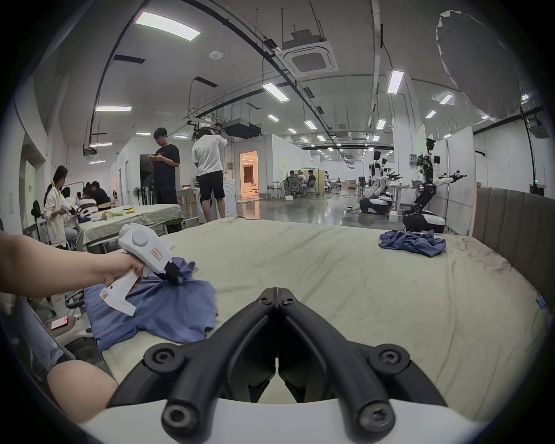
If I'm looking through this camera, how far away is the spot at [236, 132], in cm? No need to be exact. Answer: 667 cm
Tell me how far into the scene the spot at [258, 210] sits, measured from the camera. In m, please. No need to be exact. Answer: 4.89 m
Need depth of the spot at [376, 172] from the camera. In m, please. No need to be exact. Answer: 3.37 m
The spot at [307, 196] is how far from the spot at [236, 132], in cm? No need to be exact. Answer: 441 cm
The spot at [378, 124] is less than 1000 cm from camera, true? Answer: yes
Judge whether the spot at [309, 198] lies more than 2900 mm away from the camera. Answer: yes
